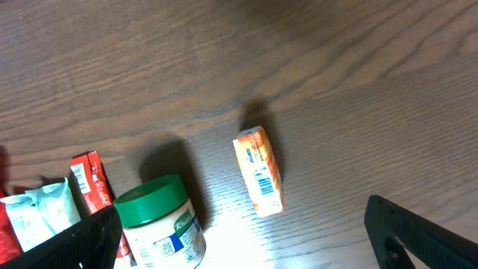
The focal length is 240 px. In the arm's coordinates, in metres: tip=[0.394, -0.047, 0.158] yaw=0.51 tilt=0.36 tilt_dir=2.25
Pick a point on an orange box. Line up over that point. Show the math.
Orange box: pixel (255, 154)
Going straight down, the gripper lands at: (245, 164)
Gap right in the picture ≈ 0.008 m
Gap up in the picture ≈ 0.009 m
Picture right, in the arm's axes = (cos(yaw), sin(yaw)) = (cos(0.51), sin(0.51)) = (0.873, 0.488)
Picture up, in the arm's axes = (-sin(yaw), cos(yaw)) = (-0.488, 0.873)
Move = gap right × picture right + gap up × picture up = 0.008 × (0.873, 0.488) + 0.009 × (-0.488, 0.873) = (0.003, 0.012) m
New position = tip + move = (0.394, -0.047) + (0.003, 0.012) = (0.397, -0.035) m
Length of the move = √(0.003² + 0.012²) = 0.012 m
Lined up to begin with (within 0.02 m)? 0.012 < 0.02, so yes
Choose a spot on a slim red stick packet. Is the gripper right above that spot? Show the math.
Slim red stick packet: pixel (85, 164)
Going straight down, the gripper lands at: (245, 164)
Gap right in the picture ≈ -0.179 m
Gap up in the picture ≈ -0.013 m
Picture right, in the arm's axes = (cos(yaw), sin(yaw)) = (cos(0.51), sin(0.51)) = (0.873, 0.488)
Picture up, in the arm's axes = (-sin(yaw), cos(yaw)) = (-0.488, 0.873)
Move = gap right × picture right + gap up × picture up = -0.179 × (0.873, 0.488) + (-0.013) × (-0.488, 0.873) = (-0.150, -0.099) m
New position = tip + move = (0.394, -0.047) + (-0.150, -0.099) = (0.244, -0.146) m
Length of the move = √((-0.150)² + (-0.099)²) = 0.180 m
Lined up (within 0.02 m)? 0.180 ≥ 0.02, so no
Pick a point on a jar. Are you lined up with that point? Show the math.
Jar: pixel (161, 227)
Going straight down, the gripper lands at: (245, 164)
Gap right in the picture ≈ -0.071 m
Gap up in the picture ≈ -0.055 m
Picture right, in the arm's axes = (cos(yaw), sin(yaw)) = (cos(0.51), sin(0.51)) = (0.873, 0.488)
Picture up, in the arm's axes = (-sin(yaw), cos(yaw)) = (-0.488, 0.873)
Move = gap right × picture right + gap up × picture up = -0.071 × (0.873, 0.488) + (-0.055) × (-0.488, 0.873) = (-0.035, -0.083) m
New position = tip + move = (0.394, -0.047) + (-0.035, -0.083) = (0.359, -0.130) m
Length of the move = √((-0.035)² + (-0.083)²) = 0.090 m
Lined up (within 0.02 m)? 0.090 ≥ 0.02, so no
